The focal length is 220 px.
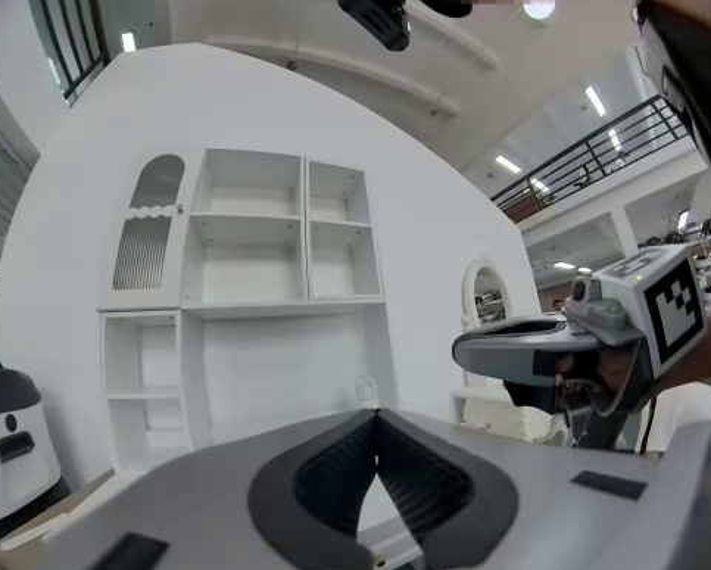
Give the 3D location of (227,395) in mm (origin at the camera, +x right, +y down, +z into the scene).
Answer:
(-517, 430, 766)

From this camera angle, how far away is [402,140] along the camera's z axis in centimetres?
169.8

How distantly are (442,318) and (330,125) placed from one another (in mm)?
1513

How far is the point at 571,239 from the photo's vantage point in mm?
2892

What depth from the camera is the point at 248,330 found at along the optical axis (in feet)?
2.860

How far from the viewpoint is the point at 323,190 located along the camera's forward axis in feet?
3.614

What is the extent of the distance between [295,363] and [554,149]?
6638 mm

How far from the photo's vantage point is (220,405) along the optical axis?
742 millimetres

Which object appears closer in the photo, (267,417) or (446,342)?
(267,417)

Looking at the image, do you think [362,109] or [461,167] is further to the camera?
[461,167]

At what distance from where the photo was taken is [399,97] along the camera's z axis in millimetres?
3495

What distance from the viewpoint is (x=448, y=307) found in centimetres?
132.3

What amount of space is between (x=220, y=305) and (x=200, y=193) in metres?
0.477

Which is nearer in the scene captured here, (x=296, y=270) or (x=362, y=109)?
(x=296, y=270)

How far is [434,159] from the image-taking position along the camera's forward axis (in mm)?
1807

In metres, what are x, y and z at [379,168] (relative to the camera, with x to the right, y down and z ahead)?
(0.154, -0.807, 1.452)

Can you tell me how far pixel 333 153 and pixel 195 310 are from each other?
47.60 inches
